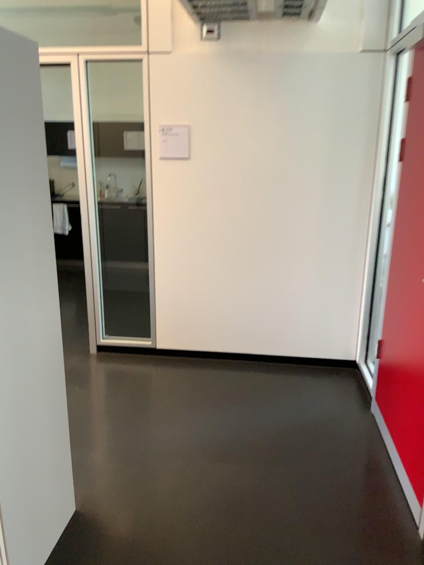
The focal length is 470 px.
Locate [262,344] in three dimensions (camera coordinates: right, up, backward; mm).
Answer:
(387, -510, -3518)

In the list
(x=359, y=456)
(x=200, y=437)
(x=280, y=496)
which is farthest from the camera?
(x=200, y=437)

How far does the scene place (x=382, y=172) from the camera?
299 centimetres

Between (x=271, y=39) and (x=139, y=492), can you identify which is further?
(x=271, y=39)

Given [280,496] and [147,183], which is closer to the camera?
[280,496]

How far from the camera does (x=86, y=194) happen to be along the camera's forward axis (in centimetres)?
336

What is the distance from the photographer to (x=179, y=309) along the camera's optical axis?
139 inches

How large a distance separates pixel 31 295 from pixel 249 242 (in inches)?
76.9

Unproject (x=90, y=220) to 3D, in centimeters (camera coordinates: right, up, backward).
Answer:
(-87, 40, -340)

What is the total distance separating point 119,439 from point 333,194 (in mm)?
2070

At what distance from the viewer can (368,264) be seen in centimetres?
324

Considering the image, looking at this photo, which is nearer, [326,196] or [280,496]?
[280,496]

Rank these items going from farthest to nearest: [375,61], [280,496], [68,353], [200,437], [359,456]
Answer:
[68,353] → [375,61] → [200,437] → [359,456] → [280,496]

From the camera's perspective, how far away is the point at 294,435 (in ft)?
8.73

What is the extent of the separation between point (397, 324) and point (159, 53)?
225cm

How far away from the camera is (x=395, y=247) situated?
8.03ft

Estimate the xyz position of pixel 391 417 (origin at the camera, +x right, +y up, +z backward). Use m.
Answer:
(0.90, -0.71, -2.35)

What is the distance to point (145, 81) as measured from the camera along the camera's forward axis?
10.3 feet

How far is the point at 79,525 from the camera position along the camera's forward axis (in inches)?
78.8

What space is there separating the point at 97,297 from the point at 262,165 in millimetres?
1577

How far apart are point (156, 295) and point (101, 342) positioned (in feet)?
2.02

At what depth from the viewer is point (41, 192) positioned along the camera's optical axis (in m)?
1.61

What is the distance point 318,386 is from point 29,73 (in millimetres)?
2587
